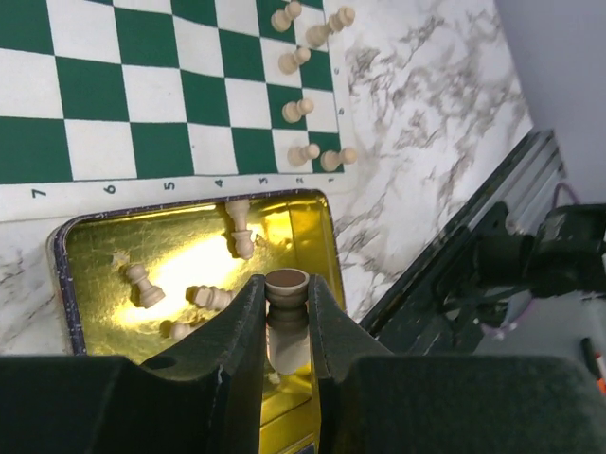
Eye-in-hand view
Between point column 235, row 411 and point column 472, row 309, the object deeper in the scene is point column 472, row 309.
The gold tin at column 97, row 270 has a depth from the camera of 244 millimetres.
By my estimate, point column 414, row 214 is 441 millimetres from the camera.
The gold tin at column 97, row 270 and point column 350, row 180 are 229 millimetres apart.
Point column 8, row 347 has a depth from the camera of 218 millimetres.
The camera is separated from point column 350, row 180 by 384 millimetres.
In the depth comparison of point column 34, row 204 and point column 383, row 340, the closer one is point column 34, row 204.
